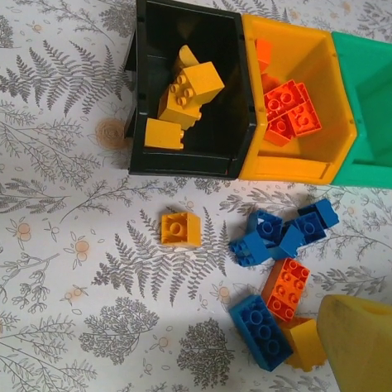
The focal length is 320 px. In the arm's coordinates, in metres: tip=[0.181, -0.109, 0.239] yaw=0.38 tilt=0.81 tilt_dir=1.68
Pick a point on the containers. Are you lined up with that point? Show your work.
Containers: pixel (298, 164)
Spot straight below the gripper: (91, 305)
Error right in the picture ≈ 0.216 m
Error up in the picture ≈ 0.146 m
Picture right, in the arm's axes = (cos(yaw), sin(yaw)) = (cos(0.38), sin(0.38)) = (0.929, 0.371)
Picture up, in the arm's axes = (-sin(yaw), cos(yaw)) = (-0.371, 0.929)
Move = error right × picture right + error up × picture up = 0.216 × (0.929, 0.371) + 0.146 × (-0.371, 0.929) = (0.146, 0.216) m
Target = tip + move = (0.181, -0.109) + (0.146, 0.216) = (0.327, 0.107) m
Distance to move = √(0.146² + 0.216²) = 0.261 m
Lined up (within 0.02 m)? 0.261 ≥ 0.02, so no
